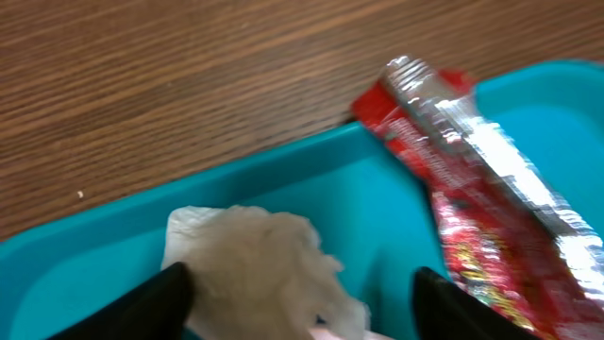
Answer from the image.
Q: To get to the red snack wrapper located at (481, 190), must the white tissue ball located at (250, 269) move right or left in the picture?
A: right
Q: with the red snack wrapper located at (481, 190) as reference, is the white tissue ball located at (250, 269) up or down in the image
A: down
